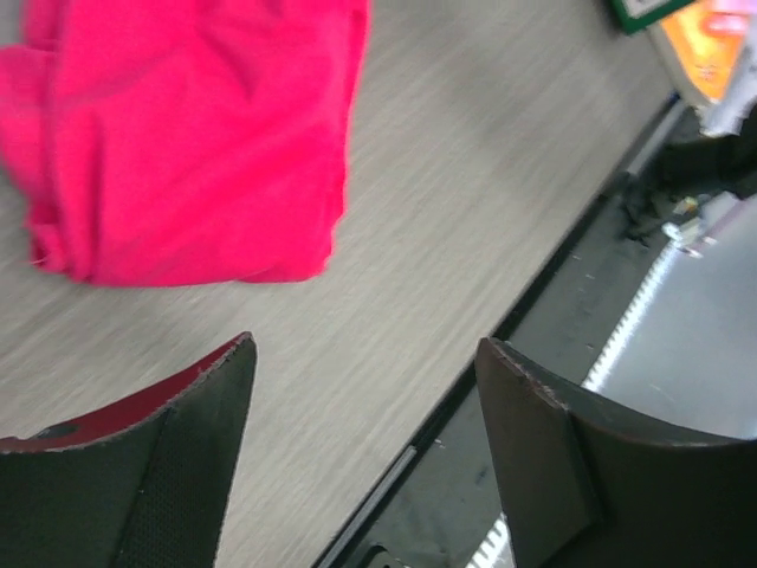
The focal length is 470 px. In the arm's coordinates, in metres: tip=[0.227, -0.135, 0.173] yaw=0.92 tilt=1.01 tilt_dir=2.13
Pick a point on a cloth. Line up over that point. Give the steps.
Cloth: pixel (174, 129)
Where the gripper would land: (243, 325)
Error right in the image ≈ -0.047 m
Error up in the image ≈ 0.098 m
Image right, in the arm's axes = (cos(yaw), sin(yaw)) = (cos(0.92), sin(0.92)) = (0.606, 0.796)
Image up, in the arm's axes = (-sin(yaw), cos(yaw)) = (-0.796, 0.606)
Move = error right × image right + error up × image up = -0.047 × (0.606, 0.796) + 0.098 × (-0.796, 0.606) = (-0.106, 0.022) m
Goal = tip + move = (0.227, -0.135) + (-0.106, 0.022) = (0.121, -0.113) m
Length of the move = √((-0.106)² + 0.022²) = 0.108 m
Lined up already (within 0.02 m)? 0.108 ≥ 0.02, so no
